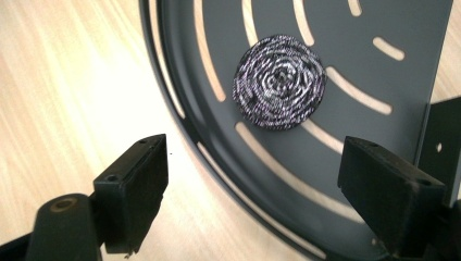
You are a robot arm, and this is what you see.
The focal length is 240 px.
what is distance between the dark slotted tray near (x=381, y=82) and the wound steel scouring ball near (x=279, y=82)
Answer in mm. Roughly 87 mm in a straight line.
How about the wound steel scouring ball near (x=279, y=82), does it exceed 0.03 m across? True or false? true
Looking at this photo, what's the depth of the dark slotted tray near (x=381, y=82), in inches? 6.8 in, roughly.
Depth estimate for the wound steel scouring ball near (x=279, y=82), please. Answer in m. I'd say 0.145 m.
